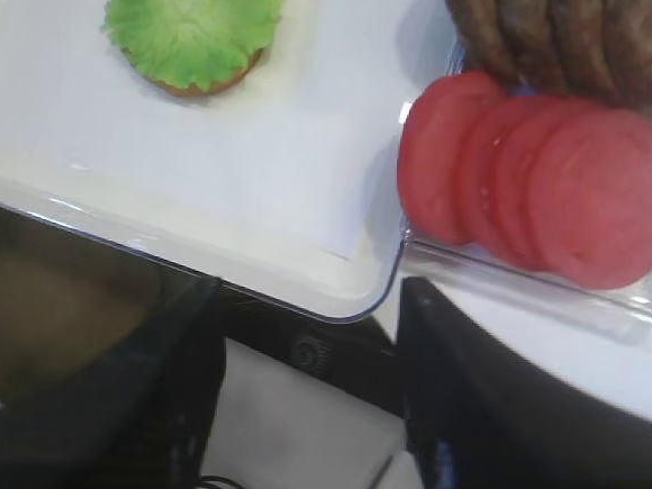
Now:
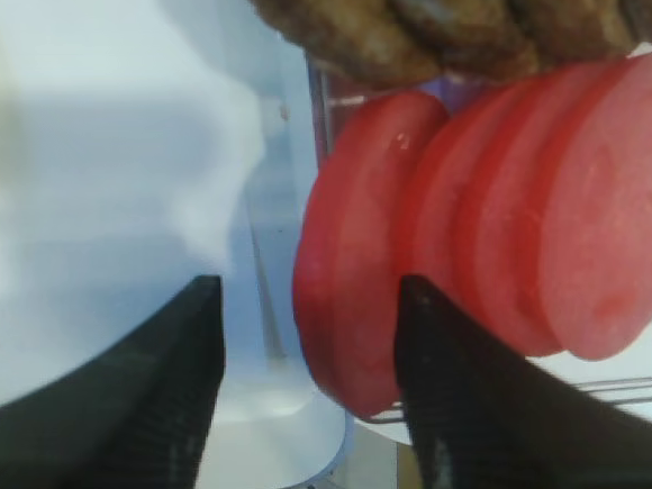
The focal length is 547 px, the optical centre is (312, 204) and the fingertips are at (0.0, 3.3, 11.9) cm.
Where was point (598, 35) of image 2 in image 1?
[590, 63]
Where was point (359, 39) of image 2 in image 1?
[481, 24]
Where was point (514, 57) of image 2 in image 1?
[550, 69]
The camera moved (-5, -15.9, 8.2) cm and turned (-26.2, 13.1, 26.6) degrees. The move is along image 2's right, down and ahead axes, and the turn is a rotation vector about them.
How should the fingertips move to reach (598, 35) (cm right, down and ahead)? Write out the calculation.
Same point in image 1: (590, 63)
Lens distortion: small
With the camera's turn undone = (590, 63) rotated by (26.2, -13.1, -26.6) degrees = (334, -351)
Disparity in y = -351 − 35 = -386 px
Pixels from centre = -351 − 204 = -555 px
Depth = (focal length × move down − pixels from centre × move ahead) ÷ disparity = (547 × (-15.9) − (-555) × 8.2) ÷ (-386) = (-8697.3 − (-4551)) ÷ (-386) = -4146.3 ÷ (-386) = 10.7 cm
Right of the camera = (x − centre x) × depth ÷ focal length = (598 − 312) × 10.7 ÷ 547 = 5.6 cm
Down from the camera = (y − centre y) × depth ÷ focal length = (35 − 204) × 10.7 ÷ 547 = -3.3 cm
Offset = (right, down, depth) − fingertips = (5.6, -3.3, 10.7) − (0.0, 3.3, 11.9) = (5.6, -6.6, -1.2) cm
Between the fingers? no
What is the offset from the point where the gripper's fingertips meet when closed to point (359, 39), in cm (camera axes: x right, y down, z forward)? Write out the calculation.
Same point in image 1: (481, 24)
Lens distortion: small
With the camera's turn undone = (481, 24) rotated by (26.2, -13.1, -26.6) degrees = (190, -363)
Disparity in y = -363 − 39 = -402 px
Pixels from centre = -363 − 204 = -567 px
Depth = (focal length × move down − pixels from centre × move ahead) ÷ disparity = (547 × (-15.9) − (-567) × 8.2) ÷ (-402) = (-8697.3 − (-4649.4)) ÷ (-402) = -4047.9 ÷ (-402) = 10.1 cm
Right of the camera = (x − centre x) × depth ÷ focal length = (359 − 312) × 10.1 ÷ 547 = 0.9 cm
Down from the camera = (y − centre y) × depth ÷ focal length = (39 − 204) × 10.1 ÷ 547 = -3.0 cm
Offset = (right, down, depth) − fingertips = (0.9, -3.0, 10.1) − (0.0, 3.3, 11.9) = (0.9, -6.3, -1.8) cm
Between the fingers? no
